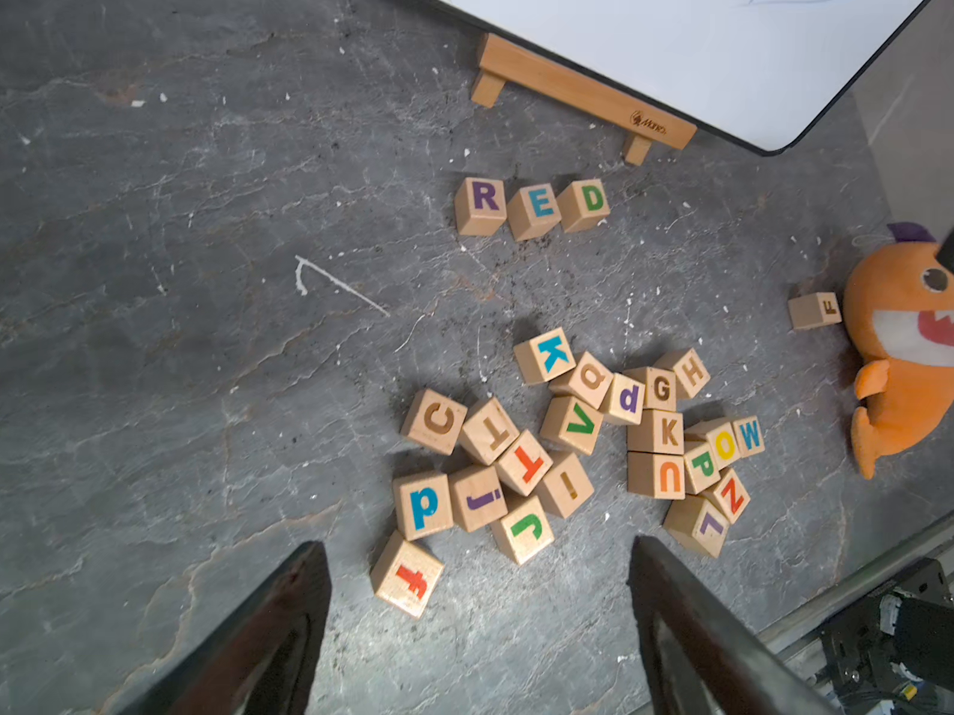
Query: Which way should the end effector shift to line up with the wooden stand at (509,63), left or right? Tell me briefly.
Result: Right, judging by the image.
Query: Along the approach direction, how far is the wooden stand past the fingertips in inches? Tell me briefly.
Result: Approximately 11.1 inches.
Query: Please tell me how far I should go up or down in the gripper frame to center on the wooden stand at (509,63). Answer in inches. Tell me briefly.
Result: Go 4.9 inches up.
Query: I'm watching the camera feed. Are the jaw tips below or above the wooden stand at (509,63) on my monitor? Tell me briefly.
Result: The jaw tips appear below the wooden stand at (509,63) in the camera image.
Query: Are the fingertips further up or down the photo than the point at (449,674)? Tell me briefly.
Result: In the photo, the fingertips appear further up.
